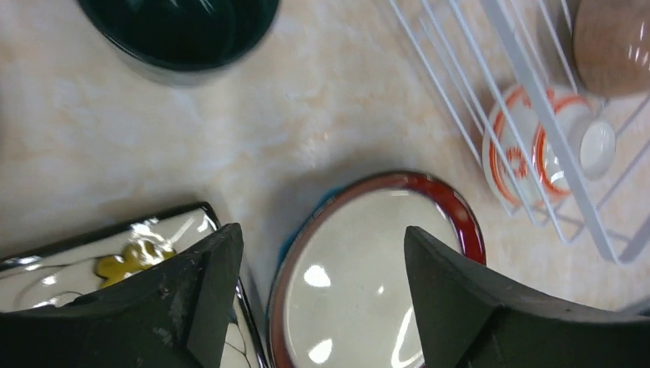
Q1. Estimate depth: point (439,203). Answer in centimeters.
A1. About 29.5 centimeters

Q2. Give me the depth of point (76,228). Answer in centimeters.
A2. About 21.9 centimeters

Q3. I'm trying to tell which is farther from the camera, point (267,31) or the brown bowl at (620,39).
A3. The brown bowl at (620,39)

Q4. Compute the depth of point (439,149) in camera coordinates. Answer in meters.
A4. About 0.326 meters

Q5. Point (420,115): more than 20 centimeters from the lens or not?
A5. Yes

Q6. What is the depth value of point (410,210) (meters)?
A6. About 0.289 meters

